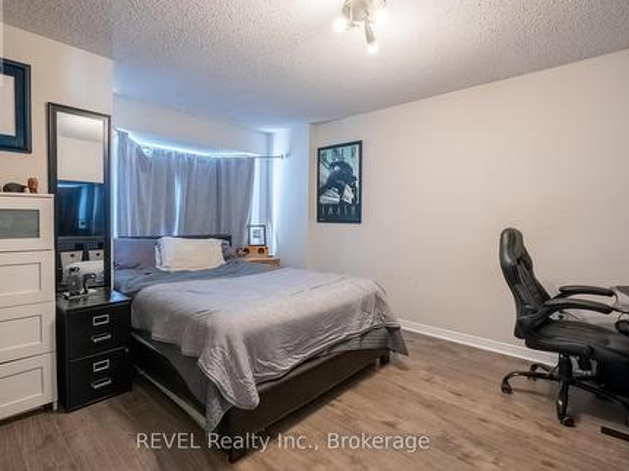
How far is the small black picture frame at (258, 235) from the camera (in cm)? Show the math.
Edges: (257, 223), (257, 246)
Physical size ~ 31.7 cm
Size in pixels = 246 - 223 = 23 px
Focal length ~ 330 px
Distance from the camera = focal length * physical size / size in pixels = 330 * 31.7 / 23 = 454.8 cm
